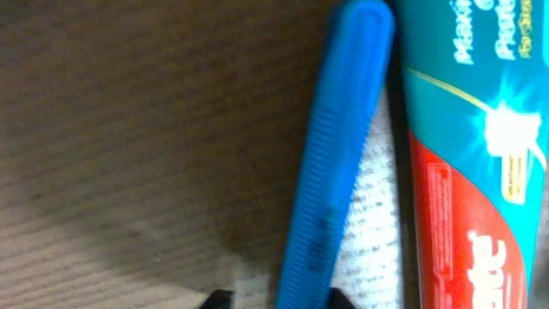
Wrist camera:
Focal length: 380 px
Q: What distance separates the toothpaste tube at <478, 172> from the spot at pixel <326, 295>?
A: 40 mm
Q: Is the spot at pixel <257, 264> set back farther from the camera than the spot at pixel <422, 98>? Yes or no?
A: Yes
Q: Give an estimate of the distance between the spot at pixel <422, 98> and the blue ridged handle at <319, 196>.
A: 26 mm
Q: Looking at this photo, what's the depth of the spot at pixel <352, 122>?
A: 70 mm
